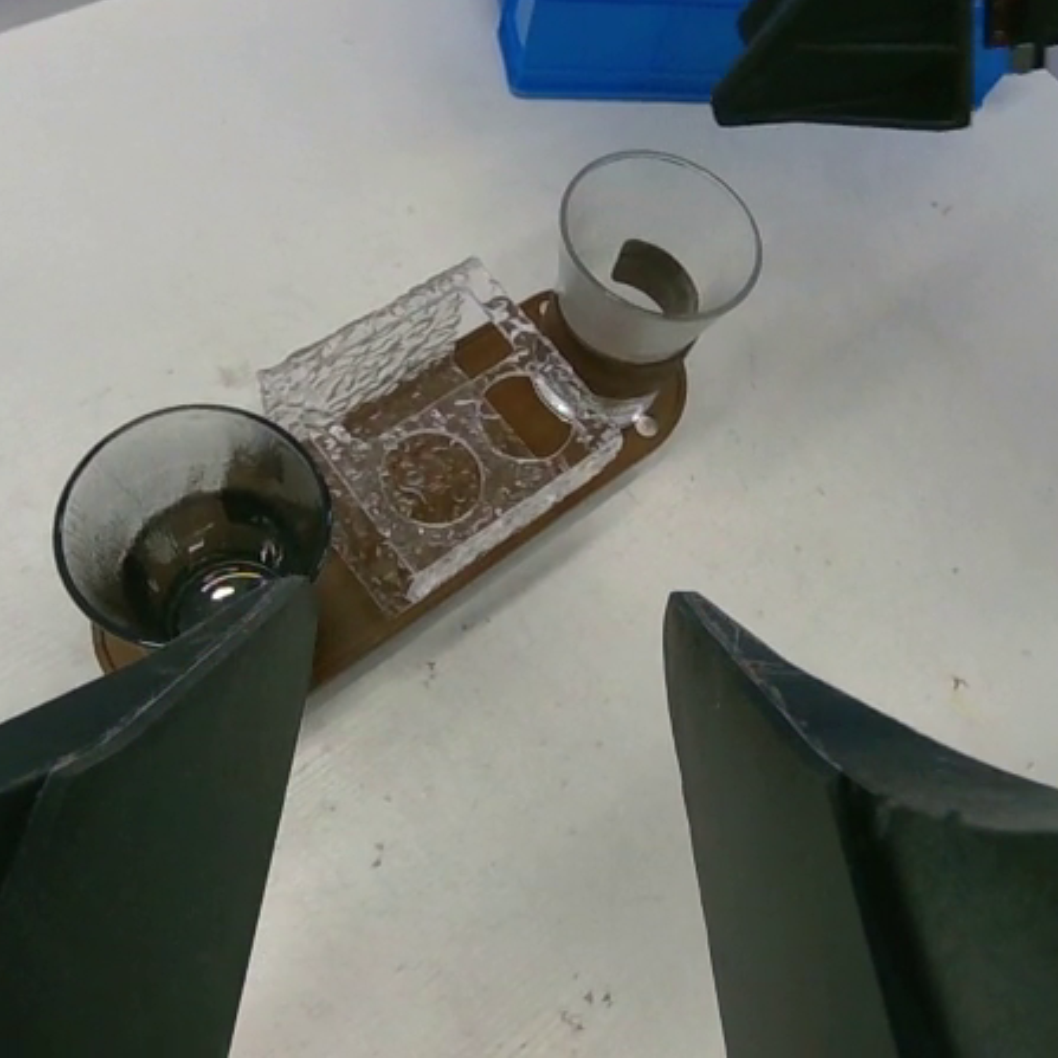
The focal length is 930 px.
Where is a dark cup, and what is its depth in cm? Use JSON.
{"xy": [190, 526], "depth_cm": 33.6}
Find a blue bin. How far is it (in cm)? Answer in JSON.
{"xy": [628, 41], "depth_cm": 53.7}
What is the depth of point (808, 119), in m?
0.29
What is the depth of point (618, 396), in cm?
41.5
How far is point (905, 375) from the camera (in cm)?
53.3
